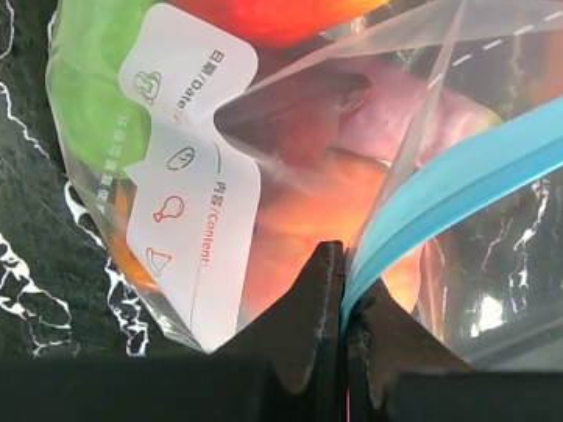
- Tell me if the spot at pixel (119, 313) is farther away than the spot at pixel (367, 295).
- Yes.
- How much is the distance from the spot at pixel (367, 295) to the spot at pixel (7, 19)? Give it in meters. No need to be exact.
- 0.21 m.
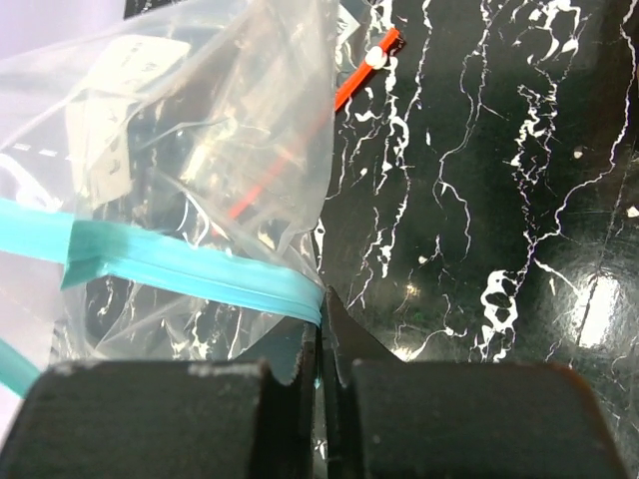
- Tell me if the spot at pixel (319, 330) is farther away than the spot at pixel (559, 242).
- No.
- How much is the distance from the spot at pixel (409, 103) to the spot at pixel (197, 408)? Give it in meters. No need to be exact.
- 0.32 m.
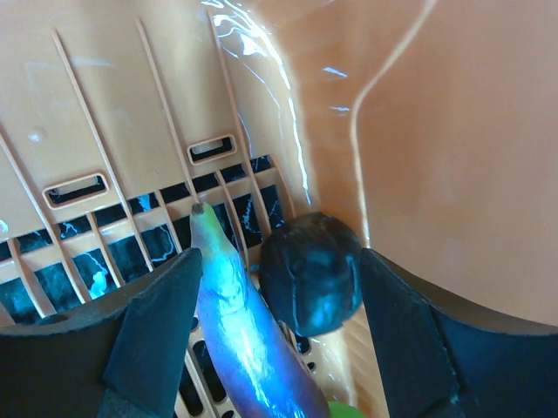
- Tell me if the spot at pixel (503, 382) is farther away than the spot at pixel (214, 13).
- No.
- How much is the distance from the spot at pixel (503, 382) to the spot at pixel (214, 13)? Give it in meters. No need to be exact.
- 0.18 m.
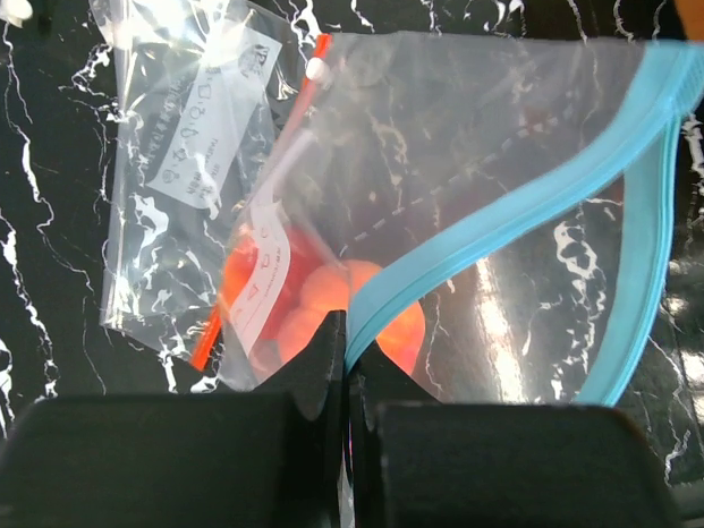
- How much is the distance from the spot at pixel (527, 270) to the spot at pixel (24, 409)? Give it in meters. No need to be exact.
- 0.42 m.
